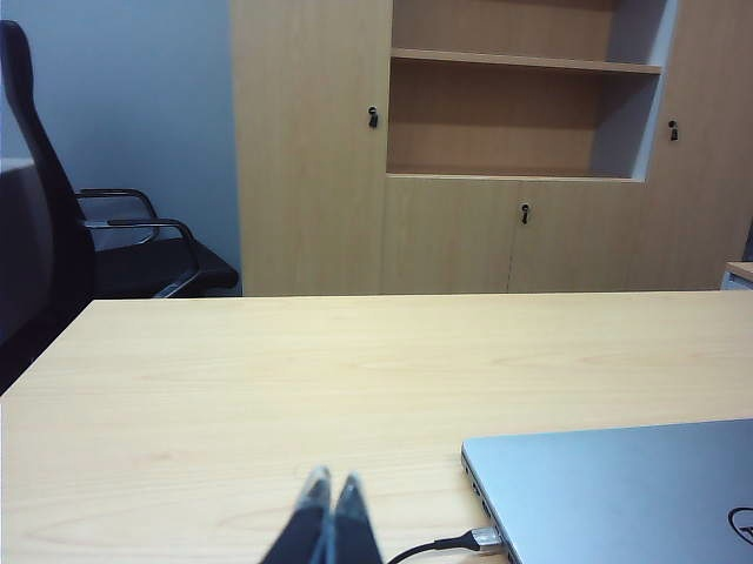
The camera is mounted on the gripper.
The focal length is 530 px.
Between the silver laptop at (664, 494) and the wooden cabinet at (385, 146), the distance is 162.3cm.
